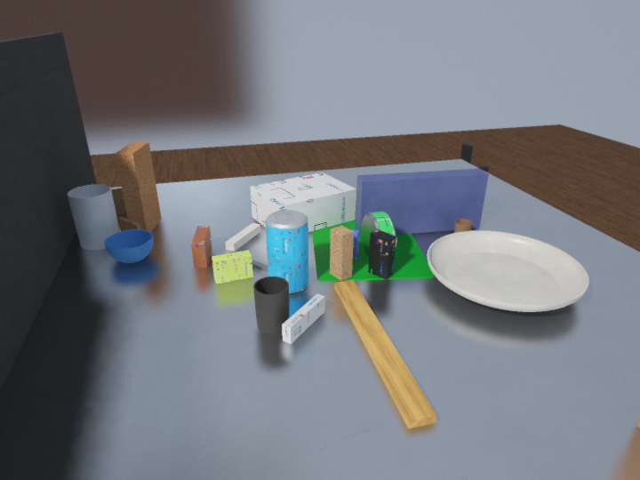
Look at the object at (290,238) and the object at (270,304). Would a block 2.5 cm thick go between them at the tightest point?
Yes.
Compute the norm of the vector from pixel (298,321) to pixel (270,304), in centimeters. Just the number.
4.4
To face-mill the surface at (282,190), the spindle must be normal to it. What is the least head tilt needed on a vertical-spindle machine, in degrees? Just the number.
0
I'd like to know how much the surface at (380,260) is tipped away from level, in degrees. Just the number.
90
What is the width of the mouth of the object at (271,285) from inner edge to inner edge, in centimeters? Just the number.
4.4
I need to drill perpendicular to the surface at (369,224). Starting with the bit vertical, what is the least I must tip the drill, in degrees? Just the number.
89
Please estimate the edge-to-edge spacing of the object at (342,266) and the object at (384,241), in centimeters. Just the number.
3.2
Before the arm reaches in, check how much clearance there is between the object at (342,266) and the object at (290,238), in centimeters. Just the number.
4.2
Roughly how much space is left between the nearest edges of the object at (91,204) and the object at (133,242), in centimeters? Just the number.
2.8
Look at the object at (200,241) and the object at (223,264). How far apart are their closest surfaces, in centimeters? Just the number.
4.4
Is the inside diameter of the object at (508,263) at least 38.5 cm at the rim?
No.
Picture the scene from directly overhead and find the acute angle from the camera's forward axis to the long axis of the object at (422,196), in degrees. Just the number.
80
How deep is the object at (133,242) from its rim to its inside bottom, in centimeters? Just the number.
3.3
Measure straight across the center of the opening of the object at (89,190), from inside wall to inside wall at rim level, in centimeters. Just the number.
7.2
